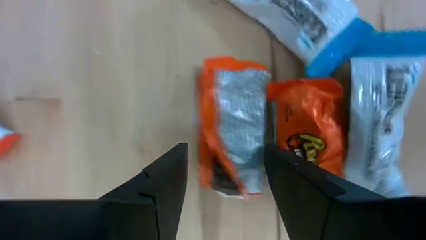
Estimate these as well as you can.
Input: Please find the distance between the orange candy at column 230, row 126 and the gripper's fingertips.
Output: 0.6 inches
